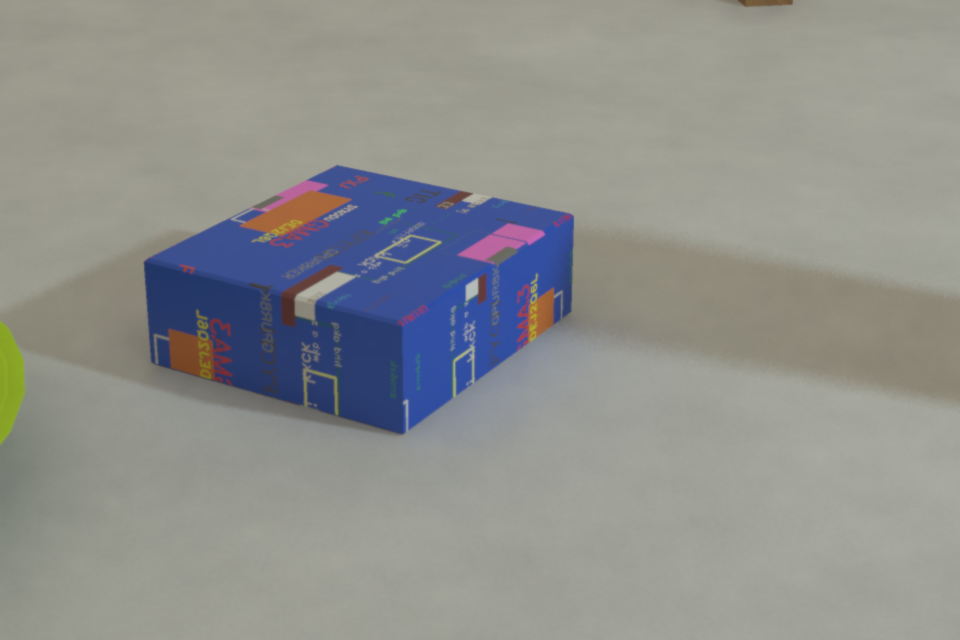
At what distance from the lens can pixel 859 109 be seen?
62.1 centimetres

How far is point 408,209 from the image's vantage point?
454 millimetres

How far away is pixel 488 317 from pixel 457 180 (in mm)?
136

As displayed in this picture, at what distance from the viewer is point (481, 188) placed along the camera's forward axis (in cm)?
54.8

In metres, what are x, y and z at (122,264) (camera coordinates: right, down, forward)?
(-0.095, -0.015, 0.492)

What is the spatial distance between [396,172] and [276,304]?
6.28 inches

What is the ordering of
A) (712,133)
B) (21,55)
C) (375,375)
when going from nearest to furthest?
(375,375) < (712,133) < (21,55)

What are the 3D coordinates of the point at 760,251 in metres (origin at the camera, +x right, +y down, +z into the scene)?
(0.076, -0.019, 0.503)

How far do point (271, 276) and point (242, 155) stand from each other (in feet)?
0.550

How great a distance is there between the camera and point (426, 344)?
40.2 cm

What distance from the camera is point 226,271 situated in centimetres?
41.7

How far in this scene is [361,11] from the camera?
2.418 feet

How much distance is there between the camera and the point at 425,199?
461 mm

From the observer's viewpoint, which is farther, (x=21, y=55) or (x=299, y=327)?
(x=21, y=55)

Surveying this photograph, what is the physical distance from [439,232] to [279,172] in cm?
13.3

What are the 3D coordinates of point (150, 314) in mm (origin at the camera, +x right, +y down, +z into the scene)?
(-76, -1, 429)

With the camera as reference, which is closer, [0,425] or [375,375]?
[0,425]

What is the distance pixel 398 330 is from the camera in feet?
1.288

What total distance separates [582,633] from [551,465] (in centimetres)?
6.3

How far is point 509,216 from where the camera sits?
0.450 m

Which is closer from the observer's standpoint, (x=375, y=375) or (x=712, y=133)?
(x=375, y=375)

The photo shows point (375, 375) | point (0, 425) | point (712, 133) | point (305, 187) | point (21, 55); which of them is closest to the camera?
point (0, 425)

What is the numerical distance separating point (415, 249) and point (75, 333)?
0.291 feet
